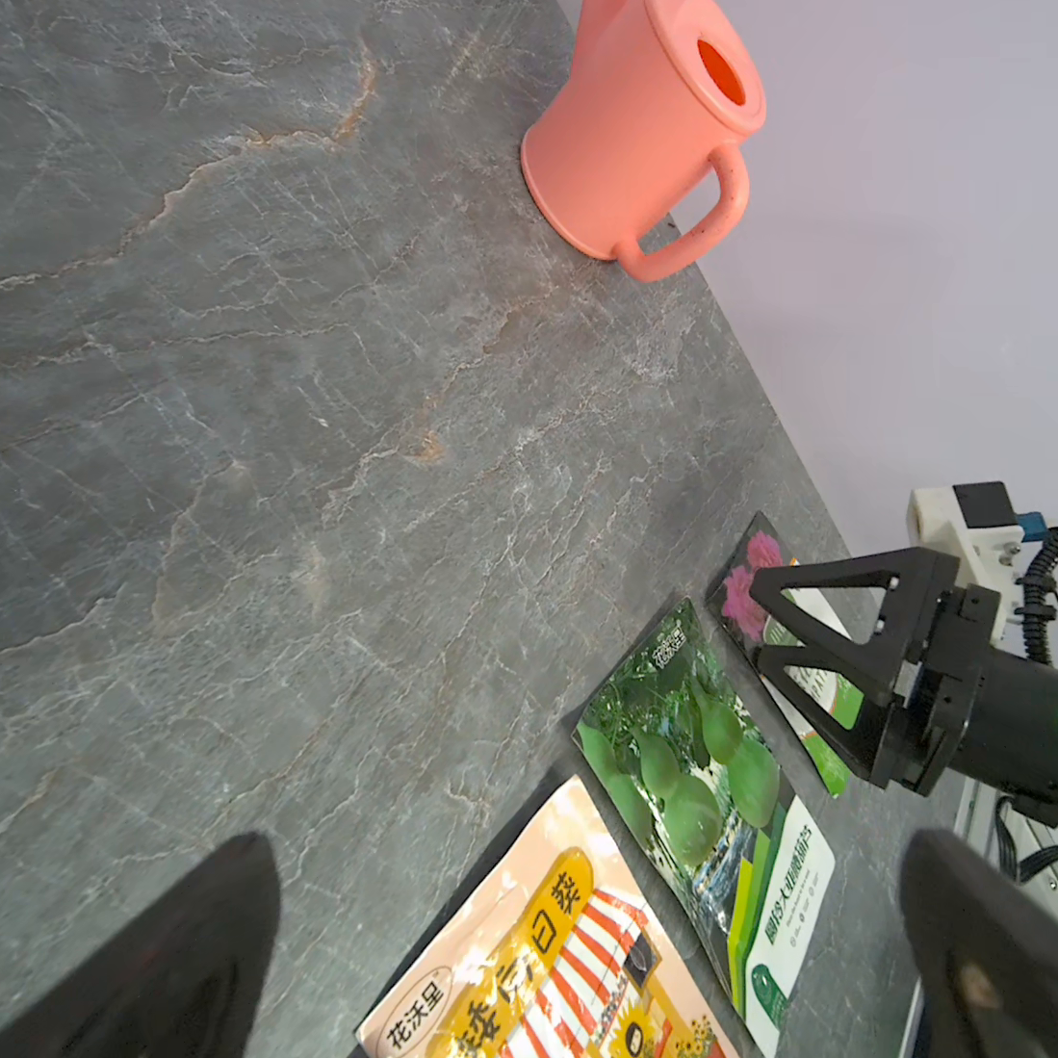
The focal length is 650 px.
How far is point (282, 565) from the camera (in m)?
0.239
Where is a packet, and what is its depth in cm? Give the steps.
Position in the image: (668, 738)
Edges: (626, 658), (800, 967)
Apparent span = √((800 − 626)² + (967 − 658)²) = 355 px
Real span ≈ 17.6 cm
Depth = focal length × real span / apparent span = 650 × 17.6 / 355 = 32.2 cm
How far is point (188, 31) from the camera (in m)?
0.284
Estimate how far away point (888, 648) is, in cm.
25.8
